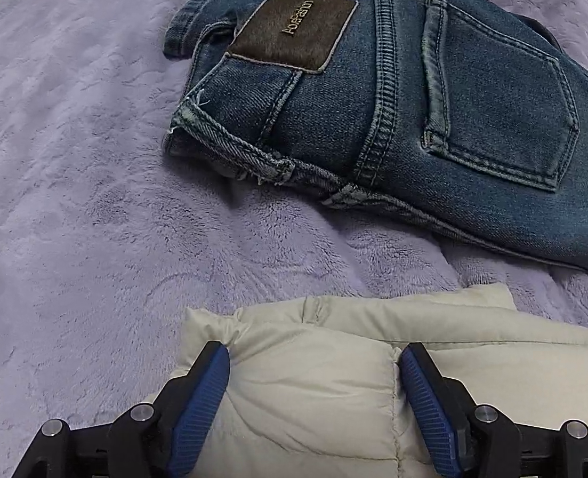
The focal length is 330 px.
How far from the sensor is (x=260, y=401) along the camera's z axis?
0.098 m

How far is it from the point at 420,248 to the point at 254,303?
8.3 centimetres

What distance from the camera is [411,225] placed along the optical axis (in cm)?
15.5

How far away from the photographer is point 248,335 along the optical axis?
111 millimetres

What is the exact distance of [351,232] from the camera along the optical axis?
15.1 centimetres

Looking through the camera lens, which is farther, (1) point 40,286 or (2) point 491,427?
(1) point 40,286

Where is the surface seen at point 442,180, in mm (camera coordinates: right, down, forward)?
(69, -28, 141)

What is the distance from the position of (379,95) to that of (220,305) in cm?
11.1

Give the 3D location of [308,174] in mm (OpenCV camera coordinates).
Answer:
(6, -28, 140)

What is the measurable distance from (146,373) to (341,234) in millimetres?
102

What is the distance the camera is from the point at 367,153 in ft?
0.436

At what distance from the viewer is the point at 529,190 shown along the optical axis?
0.158 metres

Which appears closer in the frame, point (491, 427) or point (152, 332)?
point (491, 427)

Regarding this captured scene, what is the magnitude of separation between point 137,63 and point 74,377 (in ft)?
0.663

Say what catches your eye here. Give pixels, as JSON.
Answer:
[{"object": "lilac blanket", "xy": [18, 219]}, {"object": "cream puffer jacket", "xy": [365, 411]}]

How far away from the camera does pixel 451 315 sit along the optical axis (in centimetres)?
12.3

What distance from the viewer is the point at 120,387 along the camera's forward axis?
10.0cm

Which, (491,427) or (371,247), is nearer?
(491,427)
